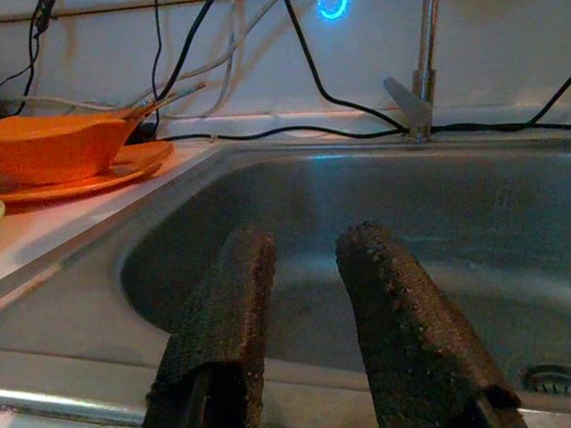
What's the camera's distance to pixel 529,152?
41.0 cm.
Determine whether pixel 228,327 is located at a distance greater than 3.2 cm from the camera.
Yes.
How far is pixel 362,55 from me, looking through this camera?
49.0 cm.
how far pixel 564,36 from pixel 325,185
35.4 cm.
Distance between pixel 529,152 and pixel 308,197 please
26.6 cm.
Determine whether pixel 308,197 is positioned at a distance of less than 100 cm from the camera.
Yes.
